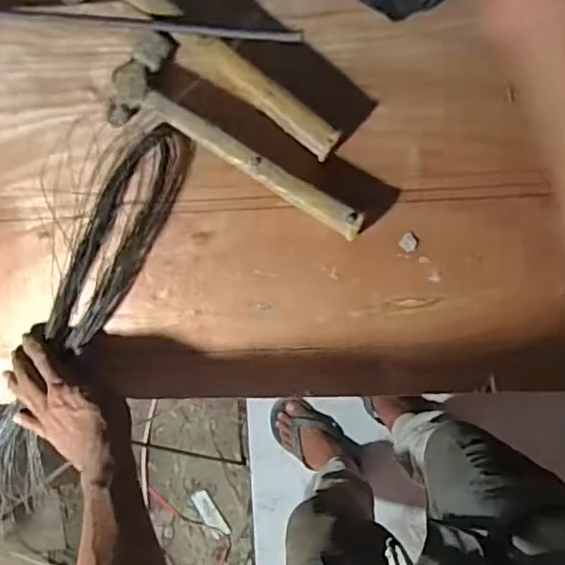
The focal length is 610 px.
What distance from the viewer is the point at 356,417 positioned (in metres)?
1.37

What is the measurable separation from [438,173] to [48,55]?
411 millimetres

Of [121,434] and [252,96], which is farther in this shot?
[252,96]

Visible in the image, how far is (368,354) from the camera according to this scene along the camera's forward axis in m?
0.64

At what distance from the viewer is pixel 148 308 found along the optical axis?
647 millimetres

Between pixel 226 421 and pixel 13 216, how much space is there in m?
0.86

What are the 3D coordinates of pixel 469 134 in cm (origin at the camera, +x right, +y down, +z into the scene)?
(17.4, -13.1, 62.6)

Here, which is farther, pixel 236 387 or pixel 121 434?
pixel 236 387

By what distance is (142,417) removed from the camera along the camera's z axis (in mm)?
1392

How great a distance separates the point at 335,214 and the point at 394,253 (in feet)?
0.25

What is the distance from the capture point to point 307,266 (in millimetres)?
645

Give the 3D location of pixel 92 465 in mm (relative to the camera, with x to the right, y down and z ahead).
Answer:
(-168, 163, 513)

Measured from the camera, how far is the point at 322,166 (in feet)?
2.09

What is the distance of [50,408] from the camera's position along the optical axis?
57.6 cm

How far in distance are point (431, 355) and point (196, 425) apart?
88.0 cm

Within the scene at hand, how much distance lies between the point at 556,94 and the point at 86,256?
45.4cm

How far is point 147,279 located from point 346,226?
0.21 m

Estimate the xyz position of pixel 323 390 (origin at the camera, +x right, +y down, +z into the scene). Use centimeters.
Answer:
(4.4, 12.3, 67.0)

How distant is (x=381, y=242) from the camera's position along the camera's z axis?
0.64 metres

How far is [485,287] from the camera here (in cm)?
62.9
